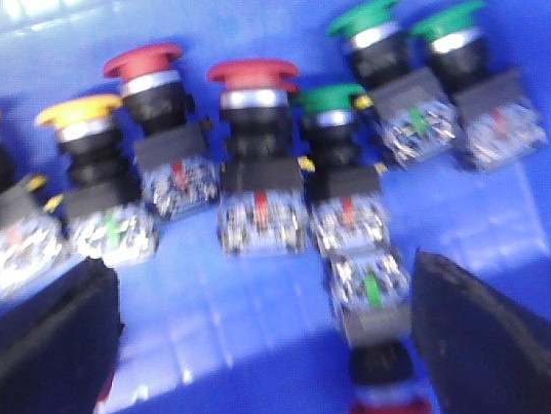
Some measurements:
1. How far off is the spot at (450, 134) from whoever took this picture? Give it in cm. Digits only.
23.8
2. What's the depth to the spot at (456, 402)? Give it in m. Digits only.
0.095
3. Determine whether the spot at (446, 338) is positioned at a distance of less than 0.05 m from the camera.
no
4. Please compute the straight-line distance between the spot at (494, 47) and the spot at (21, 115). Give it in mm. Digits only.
238
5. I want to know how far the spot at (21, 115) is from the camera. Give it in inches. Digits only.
9.4
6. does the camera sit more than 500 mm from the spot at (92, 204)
no
